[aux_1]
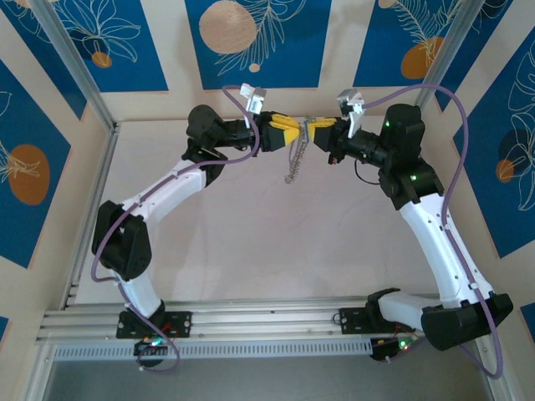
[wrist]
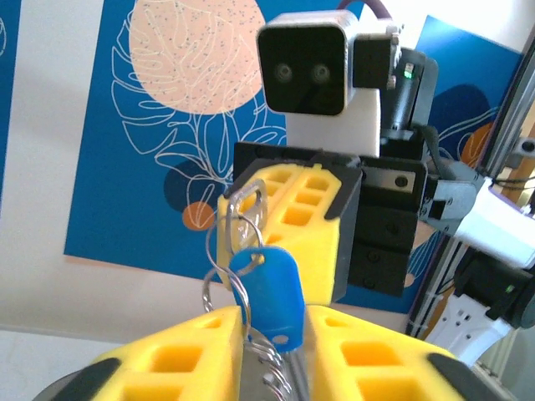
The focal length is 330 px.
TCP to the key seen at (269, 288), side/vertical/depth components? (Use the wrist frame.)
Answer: Looks like 0.1 centimeters to the left, 0.4 centimeters up and 1.0 centimeters forward.
